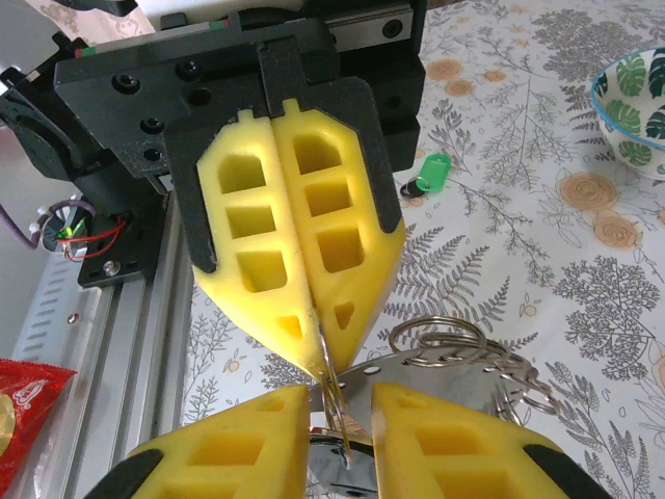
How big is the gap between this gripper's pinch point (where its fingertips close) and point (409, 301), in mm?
198

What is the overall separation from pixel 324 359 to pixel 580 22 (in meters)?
0.524

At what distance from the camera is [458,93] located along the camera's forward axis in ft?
1.355

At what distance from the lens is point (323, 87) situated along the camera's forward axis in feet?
0.326

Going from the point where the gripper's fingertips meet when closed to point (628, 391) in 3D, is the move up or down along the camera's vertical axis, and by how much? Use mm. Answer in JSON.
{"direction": "down", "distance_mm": 44}

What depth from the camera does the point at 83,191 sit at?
0.358 m

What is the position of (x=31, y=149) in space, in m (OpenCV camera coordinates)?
(-0.236, -0.078, 0.312)

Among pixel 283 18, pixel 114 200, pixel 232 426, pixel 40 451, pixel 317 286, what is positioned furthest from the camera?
pixel 114 200

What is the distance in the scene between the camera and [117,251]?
36.3 cm

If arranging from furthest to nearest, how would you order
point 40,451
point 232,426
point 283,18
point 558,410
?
1. point 40,451
2. point 558,410
3. point 283,18
4. point 232,426

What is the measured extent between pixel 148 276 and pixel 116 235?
5.9 cm

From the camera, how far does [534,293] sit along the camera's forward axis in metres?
0.270

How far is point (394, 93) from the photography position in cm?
13.3

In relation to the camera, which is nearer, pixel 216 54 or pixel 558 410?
pixel 216 54

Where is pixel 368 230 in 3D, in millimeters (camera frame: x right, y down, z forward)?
(8, -4, 95)

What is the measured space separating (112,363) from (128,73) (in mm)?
271

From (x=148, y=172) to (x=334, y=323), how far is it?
0.084 metres

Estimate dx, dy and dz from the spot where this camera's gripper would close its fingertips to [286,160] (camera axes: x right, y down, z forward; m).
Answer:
(-0.013, -0.056, 0.003)

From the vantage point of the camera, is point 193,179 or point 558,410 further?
point 558,410

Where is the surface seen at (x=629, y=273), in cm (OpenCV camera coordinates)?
(19.3, 1.6, 26.4)

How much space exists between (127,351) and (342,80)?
0.955ft

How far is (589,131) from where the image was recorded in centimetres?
34.5

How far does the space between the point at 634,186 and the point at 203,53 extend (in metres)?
0.329

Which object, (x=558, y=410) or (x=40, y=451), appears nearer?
(x=558, y=410)

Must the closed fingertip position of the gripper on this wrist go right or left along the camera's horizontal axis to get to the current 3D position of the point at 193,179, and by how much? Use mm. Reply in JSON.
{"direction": "left", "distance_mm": 35}

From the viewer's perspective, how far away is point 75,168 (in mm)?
330

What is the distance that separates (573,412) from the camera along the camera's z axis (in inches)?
8.81
